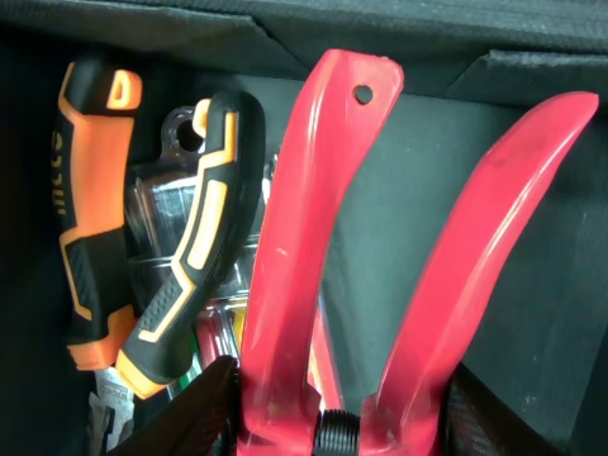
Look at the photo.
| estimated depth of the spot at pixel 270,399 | 3.0in |
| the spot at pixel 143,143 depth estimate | 5.6in |
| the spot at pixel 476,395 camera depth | 2.8in |
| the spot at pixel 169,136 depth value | 5.7in |
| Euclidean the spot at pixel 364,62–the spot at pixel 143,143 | 3.9in |
